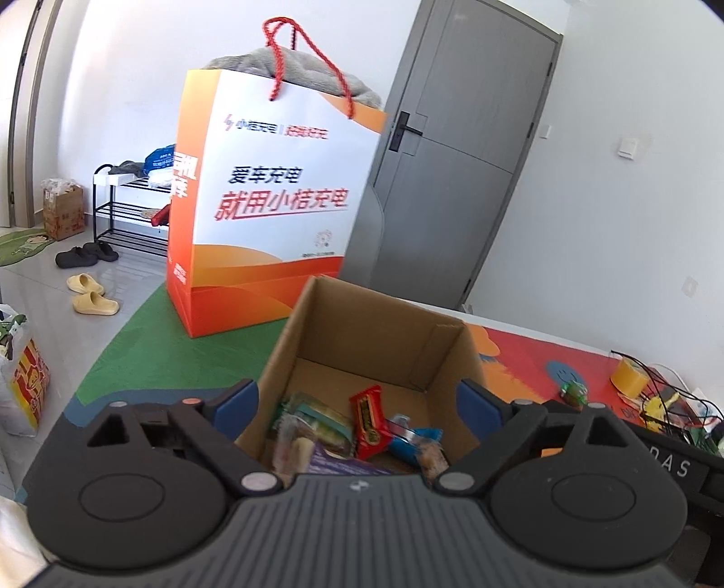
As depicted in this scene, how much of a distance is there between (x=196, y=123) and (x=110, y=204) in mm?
2167

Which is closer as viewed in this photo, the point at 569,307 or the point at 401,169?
the point at 569,307

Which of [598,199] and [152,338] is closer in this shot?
[152,338]

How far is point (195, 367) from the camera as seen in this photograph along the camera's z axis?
0.30 metres

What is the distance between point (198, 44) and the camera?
4.295 feet

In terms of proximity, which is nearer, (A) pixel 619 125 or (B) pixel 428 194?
(A) pixel 619 125

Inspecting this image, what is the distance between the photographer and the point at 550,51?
1342mm

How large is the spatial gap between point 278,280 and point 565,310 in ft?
4.16

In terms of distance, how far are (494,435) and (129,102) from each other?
234.5 centimetres

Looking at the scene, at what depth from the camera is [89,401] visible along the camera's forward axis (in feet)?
0.71

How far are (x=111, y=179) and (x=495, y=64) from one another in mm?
2290

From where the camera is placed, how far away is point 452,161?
1.73 meters

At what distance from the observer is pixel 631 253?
89.3 cm

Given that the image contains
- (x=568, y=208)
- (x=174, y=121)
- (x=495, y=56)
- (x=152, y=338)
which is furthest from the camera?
(x=174, y=121)

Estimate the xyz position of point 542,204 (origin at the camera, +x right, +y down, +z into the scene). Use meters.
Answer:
(0.954, -0.507, 1.497)

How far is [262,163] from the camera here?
27.9cm

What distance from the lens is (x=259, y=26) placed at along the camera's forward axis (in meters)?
1.30

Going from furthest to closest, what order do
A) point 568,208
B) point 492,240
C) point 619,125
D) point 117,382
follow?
point 492,240, point 568,208, point 619,125, point 117,382

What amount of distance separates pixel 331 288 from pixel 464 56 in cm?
184.8

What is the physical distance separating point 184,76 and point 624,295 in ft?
7.71

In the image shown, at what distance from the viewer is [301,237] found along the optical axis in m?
0.36

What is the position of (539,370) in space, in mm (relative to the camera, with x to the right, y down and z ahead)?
(291, 108, 477)

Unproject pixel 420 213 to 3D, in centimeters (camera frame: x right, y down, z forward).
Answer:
(36.2, -51.8, 188.7)
